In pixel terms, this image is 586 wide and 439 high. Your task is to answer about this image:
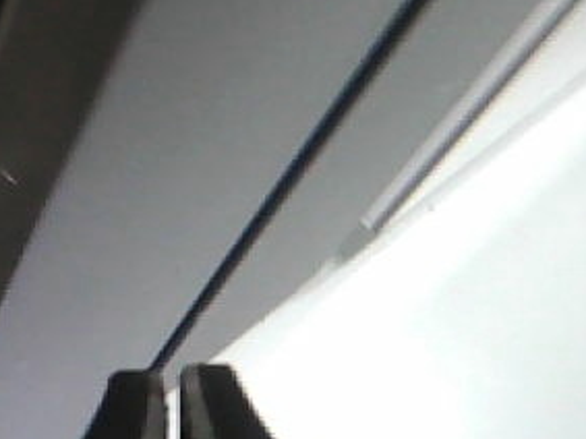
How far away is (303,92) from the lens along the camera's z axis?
744 millimetres

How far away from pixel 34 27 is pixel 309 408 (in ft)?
3.671

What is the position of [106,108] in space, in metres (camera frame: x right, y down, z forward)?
(-0.090, -0.054, 0.489)

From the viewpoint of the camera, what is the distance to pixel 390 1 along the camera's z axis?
74.2 cm

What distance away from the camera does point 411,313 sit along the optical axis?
170.0 cm

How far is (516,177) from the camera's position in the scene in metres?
2.011

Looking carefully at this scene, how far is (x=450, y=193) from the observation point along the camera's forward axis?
1907 mm

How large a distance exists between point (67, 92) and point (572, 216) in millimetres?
1651

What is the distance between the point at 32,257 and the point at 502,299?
4.387 ft

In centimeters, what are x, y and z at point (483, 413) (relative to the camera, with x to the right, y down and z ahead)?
(28.9, 29.7, 164.0)

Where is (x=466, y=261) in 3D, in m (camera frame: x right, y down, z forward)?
(0.297, 0.072, 1.823)

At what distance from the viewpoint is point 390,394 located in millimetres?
1587

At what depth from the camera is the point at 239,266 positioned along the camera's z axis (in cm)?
104.6

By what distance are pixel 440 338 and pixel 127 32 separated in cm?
131.3

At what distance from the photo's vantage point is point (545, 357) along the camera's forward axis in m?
1.765

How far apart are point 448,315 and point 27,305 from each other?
3.911 feet

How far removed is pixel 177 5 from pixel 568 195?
167.6 cm

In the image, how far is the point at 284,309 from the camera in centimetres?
160.3
